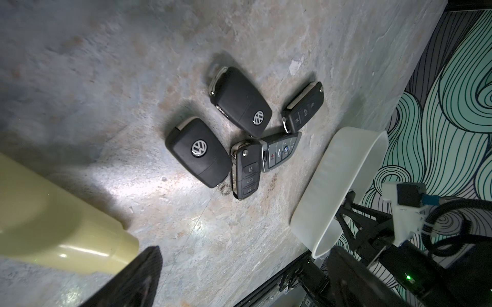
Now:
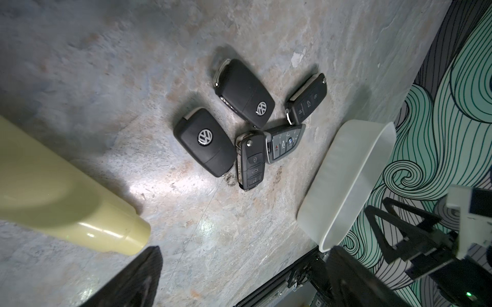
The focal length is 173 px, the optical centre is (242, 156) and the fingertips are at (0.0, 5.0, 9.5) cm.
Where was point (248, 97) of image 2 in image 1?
[244, 107]
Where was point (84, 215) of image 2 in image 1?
[63, 237]
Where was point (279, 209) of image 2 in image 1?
[273, 215]
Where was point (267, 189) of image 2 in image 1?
[261, 196]
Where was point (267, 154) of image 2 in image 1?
[262, 162]
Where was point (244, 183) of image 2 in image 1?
[238, 192]
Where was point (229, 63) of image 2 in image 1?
[226, 72]
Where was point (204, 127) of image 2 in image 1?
[198, 138]
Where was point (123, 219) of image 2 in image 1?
[108, 238]
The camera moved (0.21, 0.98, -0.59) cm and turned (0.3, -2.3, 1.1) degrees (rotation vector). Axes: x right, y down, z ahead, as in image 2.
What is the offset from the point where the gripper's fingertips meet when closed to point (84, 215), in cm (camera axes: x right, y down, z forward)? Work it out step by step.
Match in image 1: (63, 237)
Lens distortion: small
With the camera's turn undone = (63, 237) rotated by (-0.3, 2.3, -1.1) degrees = (78, 238)
Parallax in y = 238 - 215 = 23 px
Pixels from centre = 238 - 156 = 82 px
Depth = (focal length * move down - pixels from centre * move ahead) / parallax = (173 * 0.98 - 82 * (-0.59)) / 23 = (169.54 - (-48.38)) / 23 = 217.92 / 23 = 9.5 cm
Right of the camera = (x - centre x) * depth / focal length = (84 - 242) * 9.5 / 173 = -8.7 cm
Down from the camera = (y - centre y) * depth / focal length = (215 - 156) * 9.5 / 173 = 3.2 cm
From the fingertips = (right, down, depth) - fingertips = (-8.7, 3.2, 9.5) - (0.0, 5.0, 9.5) = (-8.7, -1.8, 0.0) cm
Between the fingers? no
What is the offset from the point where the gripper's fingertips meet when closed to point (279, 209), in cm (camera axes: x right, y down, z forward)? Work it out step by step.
Match in image 1: (273, 215)
Lens distortion: small
With the camera's turn undone = (273, 215) rotated by (-0.3, 2.3, -1.1) degrees = (281, 216)
Parallax in y = 216 - 209 = 7 px, too small to triangulate
Depth by eye: about 29.3 cm
Right of the camera: about 6.3 cm
Down from the camera: about 8.4 cm
From the fingertips = (right, down, depth) - fingertips = (6.3, 8.4, 29.3) - (0.0, 5.0, 9.5) = (6.3, 3.4, 19.8) cm
Between the fingers? no
